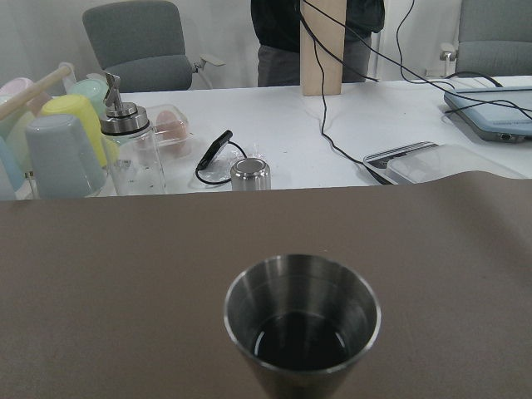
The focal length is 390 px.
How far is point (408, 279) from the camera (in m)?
0.285
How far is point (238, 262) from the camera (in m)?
0.309
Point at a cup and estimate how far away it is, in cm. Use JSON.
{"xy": [302, 315], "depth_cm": 14.3}
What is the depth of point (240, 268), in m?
0.303
